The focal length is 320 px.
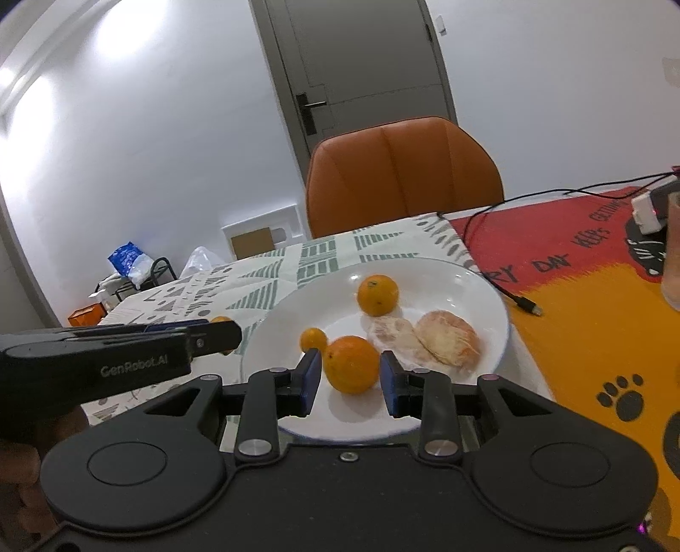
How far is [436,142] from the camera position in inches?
28.43

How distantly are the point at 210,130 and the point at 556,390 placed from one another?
1852mm

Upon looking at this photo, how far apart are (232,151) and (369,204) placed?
1.202 meters

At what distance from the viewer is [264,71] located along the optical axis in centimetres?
137.2

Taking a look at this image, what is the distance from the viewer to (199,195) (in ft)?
5.482

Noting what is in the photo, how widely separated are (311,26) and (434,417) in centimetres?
182.4

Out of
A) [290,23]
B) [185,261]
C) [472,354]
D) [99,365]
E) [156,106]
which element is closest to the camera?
[99,365]

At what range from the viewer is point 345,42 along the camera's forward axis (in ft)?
4.312

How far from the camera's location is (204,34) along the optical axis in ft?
4.008

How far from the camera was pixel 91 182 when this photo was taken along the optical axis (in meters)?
1.550

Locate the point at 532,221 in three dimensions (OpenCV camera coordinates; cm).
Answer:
(27.5, -8.8, 41.3)

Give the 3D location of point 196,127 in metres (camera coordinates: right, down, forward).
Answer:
(-0.855, -0.859, 1.487)

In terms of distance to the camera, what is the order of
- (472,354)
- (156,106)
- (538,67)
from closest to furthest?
(472,354) < (538,67) < (156,106)

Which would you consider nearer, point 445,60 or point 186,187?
point 445,60

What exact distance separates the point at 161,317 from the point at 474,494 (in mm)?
509

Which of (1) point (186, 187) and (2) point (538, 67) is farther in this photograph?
(1) point (186, 187)

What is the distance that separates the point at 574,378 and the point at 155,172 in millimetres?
2071

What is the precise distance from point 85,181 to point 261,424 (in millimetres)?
2432

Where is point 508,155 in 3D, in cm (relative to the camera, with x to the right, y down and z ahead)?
(65.3, -51.3, 111.5)

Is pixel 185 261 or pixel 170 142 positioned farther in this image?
pixel 185 261

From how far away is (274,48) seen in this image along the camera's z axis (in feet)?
4.299

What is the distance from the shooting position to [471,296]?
24.8 centimetres

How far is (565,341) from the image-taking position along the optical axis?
214 millimetres
